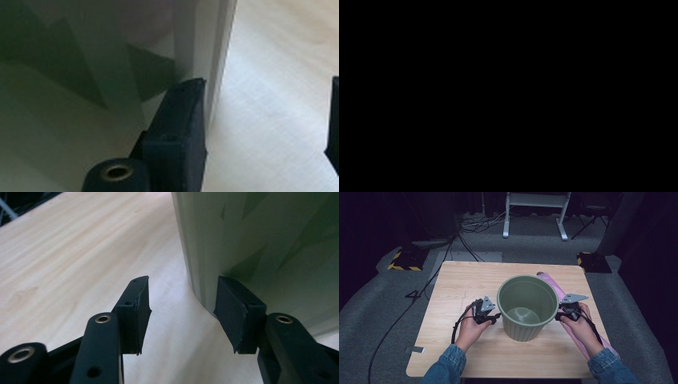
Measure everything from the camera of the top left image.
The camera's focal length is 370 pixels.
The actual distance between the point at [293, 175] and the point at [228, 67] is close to 7.2 centimetres.
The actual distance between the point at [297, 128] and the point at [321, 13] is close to 8.7 centimetres.
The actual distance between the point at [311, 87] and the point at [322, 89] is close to 0.7 centimetres.
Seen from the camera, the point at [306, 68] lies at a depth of 20.7 centimetres.
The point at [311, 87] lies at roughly 20.1 centimetres from the camera.
